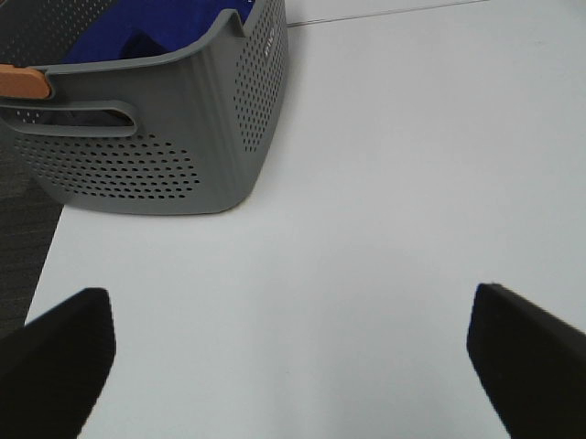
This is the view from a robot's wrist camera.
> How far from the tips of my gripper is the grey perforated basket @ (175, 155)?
30.1 cm
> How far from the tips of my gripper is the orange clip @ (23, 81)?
30.6 cm
